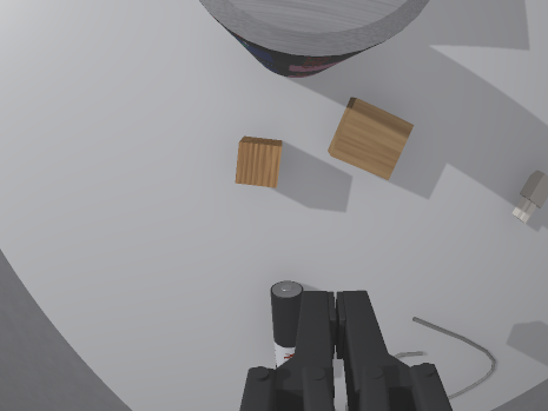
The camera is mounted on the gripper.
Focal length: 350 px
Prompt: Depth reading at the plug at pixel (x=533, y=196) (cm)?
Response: 18.7 cm

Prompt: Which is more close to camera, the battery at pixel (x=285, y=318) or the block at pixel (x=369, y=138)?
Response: the block

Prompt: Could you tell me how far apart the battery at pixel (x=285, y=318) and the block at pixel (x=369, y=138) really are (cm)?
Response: 12.0 cm

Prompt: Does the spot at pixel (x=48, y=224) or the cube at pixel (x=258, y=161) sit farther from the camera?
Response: the spot at pixel (x=48, y=224)

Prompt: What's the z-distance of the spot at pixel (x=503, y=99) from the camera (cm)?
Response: 18.1 cm

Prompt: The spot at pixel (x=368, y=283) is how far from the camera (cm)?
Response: 22.6 cm

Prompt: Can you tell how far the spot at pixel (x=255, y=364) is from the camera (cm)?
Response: 25.3 cm

